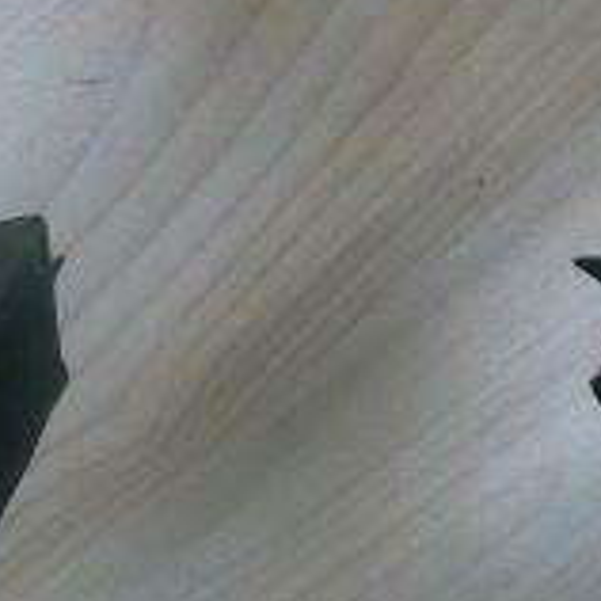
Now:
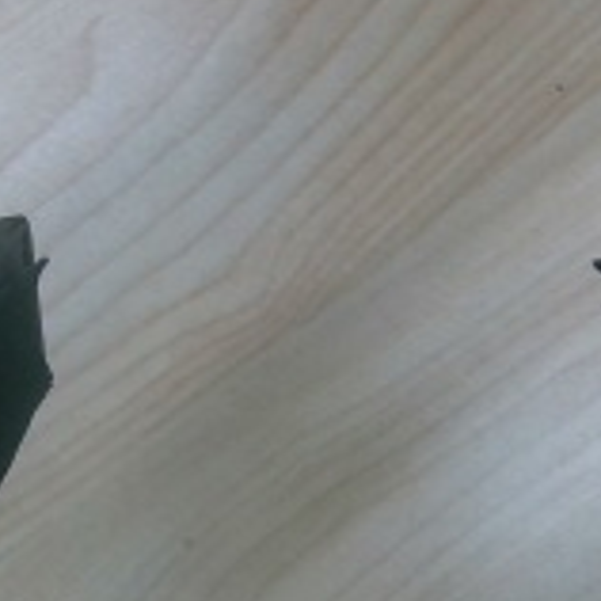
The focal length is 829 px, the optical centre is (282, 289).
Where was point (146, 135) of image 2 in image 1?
hidden
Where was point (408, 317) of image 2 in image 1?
[315, 446]
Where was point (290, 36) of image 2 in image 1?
[179, 131]
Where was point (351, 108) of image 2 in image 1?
[248, 212]
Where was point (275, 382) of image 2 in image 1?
[172, 522]
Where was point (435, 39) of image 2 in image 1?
[340, 129]
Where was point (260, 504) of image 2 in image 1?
out of view
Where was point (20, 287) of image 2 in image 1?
on the gripper
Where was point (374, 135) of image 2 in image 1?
[274, 242]
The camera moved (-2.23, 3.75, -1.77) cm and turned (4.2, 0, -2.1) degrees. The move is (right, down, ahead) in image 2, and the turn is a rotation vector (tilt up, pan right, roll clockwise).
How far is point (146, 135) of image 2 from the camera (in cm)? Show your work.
In image 1: hidden, so can't triangulate
Estimated depth ≈ 18.7 cm
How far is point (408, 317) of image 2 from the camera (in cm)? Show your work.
In image 1: (315, 446)
Lens distortion: small
Corrected for the turn = (315, 446) rotated by (-4.2, 0, 2.1) degrees = (309, 511)
Disparity in y = 511 - 317 = 194 px
Pixels from centre = 511 - 289 = 222 px
Depth = (focal length · move down - pixels from centre · move ahead) / disparity = (829 · 3.75 - 222 · (-1.77)) / 194 = (3108.75 - (-392.94)) / 194 = 3501.69 / 194 = 18.0 cm
